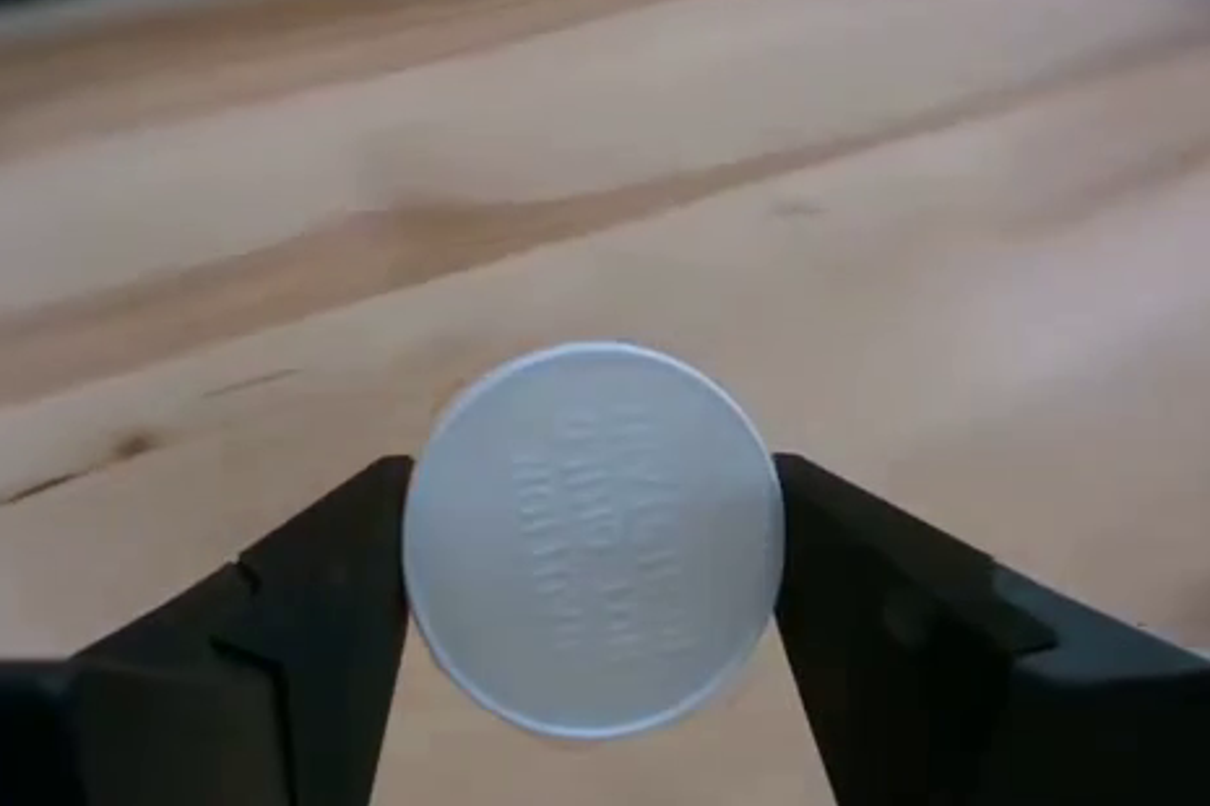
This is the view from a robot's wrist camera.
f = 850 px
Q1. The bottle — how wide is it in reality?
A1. 42 mm wide.

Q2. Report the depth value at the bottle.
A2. Roughly 95 mm from the viewpoint.

